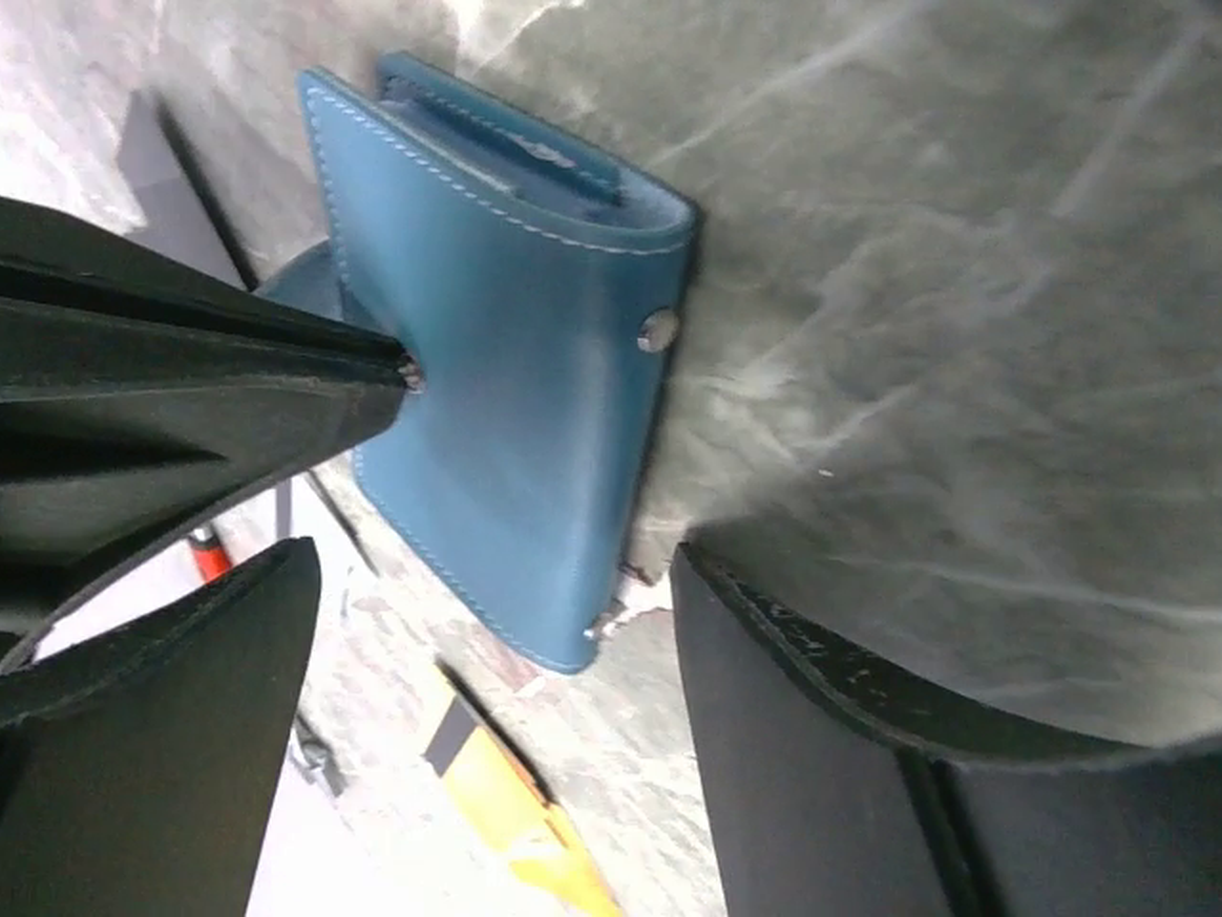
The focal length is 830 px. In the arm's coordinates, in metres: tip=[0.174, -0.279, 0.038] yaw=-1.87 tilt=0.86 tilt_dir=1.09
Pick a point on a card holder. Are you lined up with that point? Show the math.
Card holder: at (505, 256)
Going straight down, the gripper lands at: (535, 533)
Offset right in the picture ≈ -0.008 m
Offset up in the picture ≈ 0.054 m
Picture right, in the arm's axes = (cos(yaw), sin(yaw)) = (cos(-1.87), sin(-1.87)) = (-0.295, -0.956)
Picture up, in the arm's axes = (-sin(yaw), cos(yaw)) = (0.956, -0.295)
Move = offset right × picture right + offset up × picture up = -0.008 × (-0.295, -0.956) + 0.054 × (0.956, -0.295) = (0.054, -0.008) m
Target = tip + move = (0.174, -0.279) + (0.054, -0.008) = (0.228, -0.287) m
Distance to move = √(0.054² + (-0.008)²) = 0.055 m
Lined up (within 0.02 m)? 0.055 ≥ 0.02, so no
